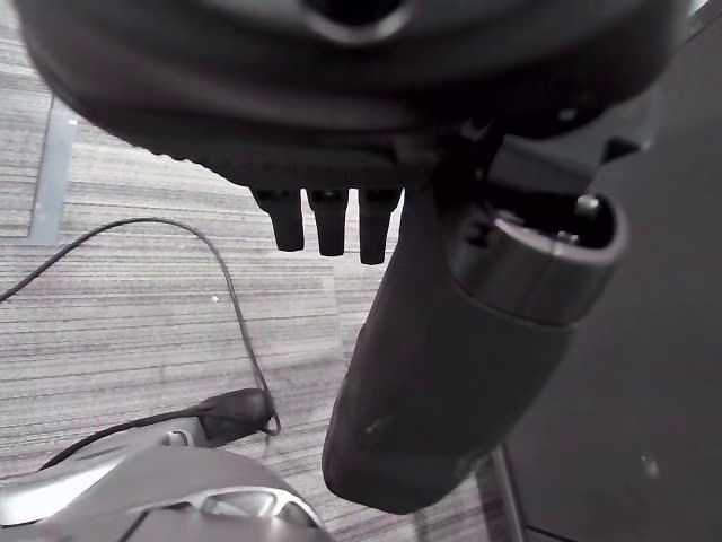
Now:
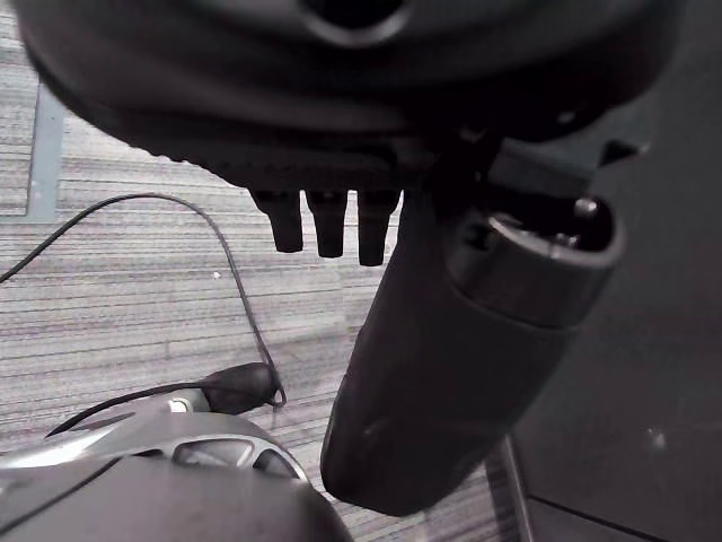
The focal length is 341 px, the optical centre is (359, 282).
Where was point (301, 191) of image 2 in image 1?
on the gripper
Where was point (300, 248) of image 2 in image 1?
on the gripper
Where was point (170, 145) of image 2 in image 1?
on the gripper
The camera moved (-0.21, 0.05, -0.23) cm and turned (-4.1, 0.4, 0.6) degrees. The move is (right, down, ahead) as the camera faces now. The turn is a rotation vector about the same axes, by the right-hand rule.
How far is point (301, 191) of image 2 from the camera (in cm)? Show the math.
In image 1: it moves with the camera, so can't triangulate
Estimated depth ~ 6.4 cm
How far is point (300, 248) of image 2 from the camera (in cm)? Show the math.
In image 1: it moves with the camera, so can't triangulate
Estimated depth ~ 6.2 cm
